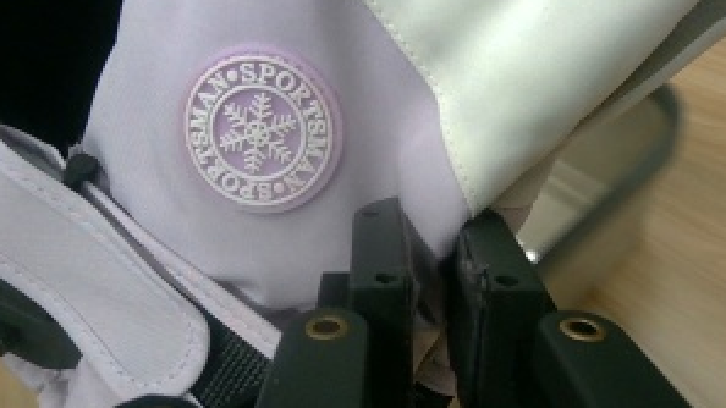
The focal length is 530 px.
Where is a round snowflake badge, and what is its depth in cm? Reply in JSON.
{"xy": [262, 130], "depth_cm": 9.5}
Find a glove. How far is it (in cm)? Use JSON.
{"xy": [348, 69], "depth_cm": 9.4}
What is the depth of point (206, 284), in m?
0.099
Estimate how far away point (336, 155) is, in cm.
9.7
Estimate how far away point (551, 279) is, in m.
0.220
